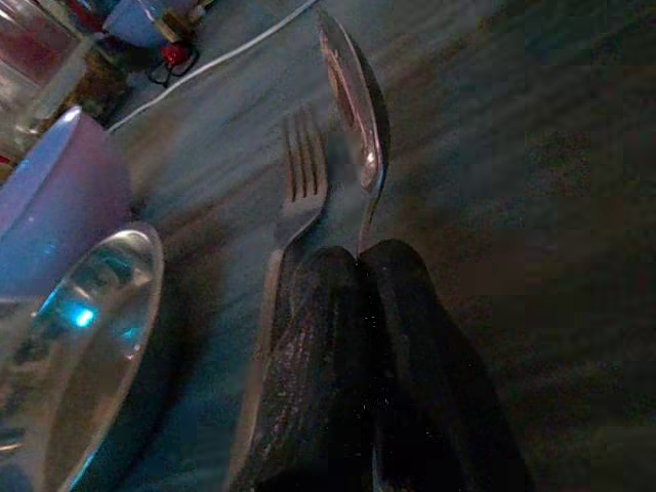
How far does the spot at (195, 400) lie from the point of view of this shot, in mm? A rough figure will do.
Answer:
164
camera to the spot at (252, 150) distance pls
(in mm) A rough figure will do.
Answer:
246
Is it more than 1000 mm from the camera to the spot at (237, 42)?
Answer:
no
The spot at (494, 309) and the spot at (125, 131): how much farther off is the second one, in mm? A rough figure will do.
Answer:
363
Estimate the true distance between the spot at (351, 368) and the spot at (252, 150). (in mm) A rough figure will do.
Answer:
204
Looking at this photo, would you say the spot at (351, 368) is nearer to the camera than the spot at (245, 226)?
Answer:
yes
